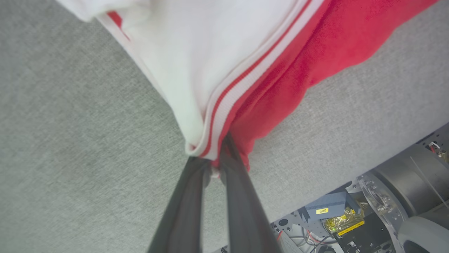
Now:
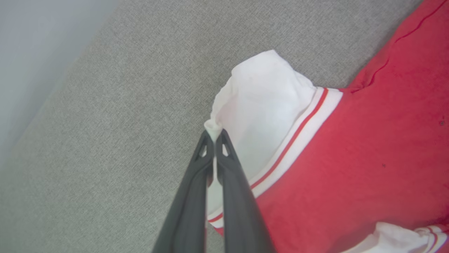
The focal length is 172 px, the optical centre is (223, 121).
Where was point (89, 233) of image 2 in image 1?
out of view
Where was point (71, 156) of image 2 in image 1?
out of view
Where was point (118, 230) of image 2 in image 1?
out of view
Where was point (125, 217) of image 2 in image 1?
out of view
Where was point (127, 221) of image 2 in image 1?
out of view
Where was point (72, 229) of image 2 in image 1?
out of view
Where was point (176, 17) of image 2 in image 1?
out of view
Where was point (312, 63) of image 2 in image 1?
out of view
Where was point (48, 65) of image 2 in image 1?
out of view
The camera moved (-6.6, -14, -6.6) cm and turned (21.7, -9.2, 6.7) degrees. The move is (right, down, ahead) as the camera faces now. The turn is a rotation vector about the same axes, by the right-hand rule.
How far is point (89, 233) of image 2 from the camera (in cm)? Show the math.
Same point in image 1: out of view, so can't triangulate
Depth by eye ≈ 18.9 cm
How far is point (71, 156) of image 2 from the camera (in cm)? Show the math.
Same point in image 1: out of view, so can't triangulate
Depth by eye ≈ 19.8 cm
